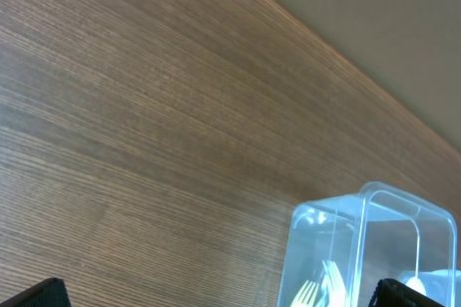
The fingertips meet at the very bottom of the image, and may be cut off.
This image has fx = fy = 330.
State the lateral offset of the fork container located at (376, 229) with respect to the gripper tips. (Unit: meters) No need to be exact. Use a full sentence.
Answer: The off-center distance of the fork container located at (376, 229) from the gripper centerline is 0.19m right.
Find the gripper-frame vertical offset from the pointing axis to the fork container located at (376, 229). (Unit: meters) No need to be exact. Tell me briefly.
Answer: Shift 0.16m down.
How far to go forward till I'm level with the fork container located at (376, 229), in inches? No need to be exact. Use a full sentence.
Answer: The fingertips would come level with the fork container located at (376, 229) after a forward move of 10in.
